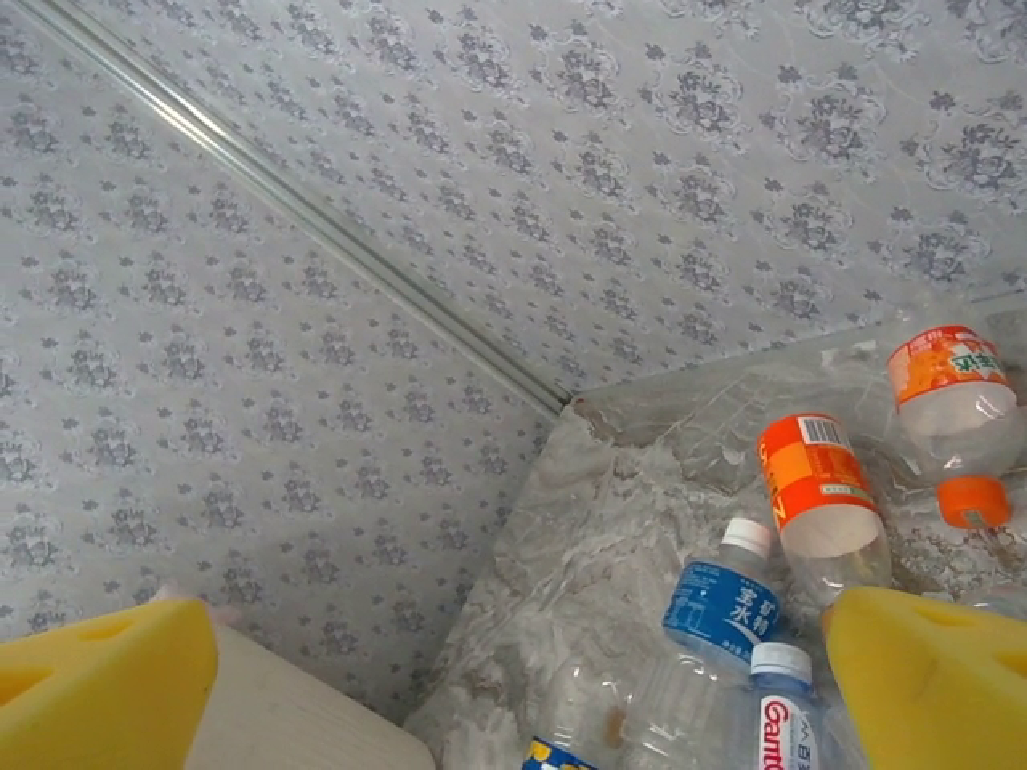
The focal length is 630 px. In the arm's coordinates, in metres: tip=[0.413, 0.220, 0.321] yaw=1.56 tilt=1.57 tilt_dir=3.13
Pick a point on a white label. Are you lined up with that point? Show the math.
White label: at (787, 730)
Going straight down, the gripper lands: below the image
Gap right in the image ≈ -0.070 m
Gap up in the image ≈ 0.139 m
Image right, in the arm's axes = (cos(yaw), sin(yaw)) = (cos(1.56), sin(1.56)) = (0.011, 1.000)
Image up, in the arm's axes = (-sin(yaw), cos(yaw)) = (-1.000, 0.011)
Move = gap right × image right + gap up × image up = -0.070 × (0.011, 1.000) + 0.139 × (-1.000, 0.011) = (-0.140, -0.068) m
New position = tip + move = (0.413, 0.220) + (-0.140, -0.068) = (0.273, 0.152) m
Length of the move = √((-0.140)² + (-0.068)²) = 0.156 m
Lined up (within 0.02 m)? 0.156 ≥ 0.02, so no
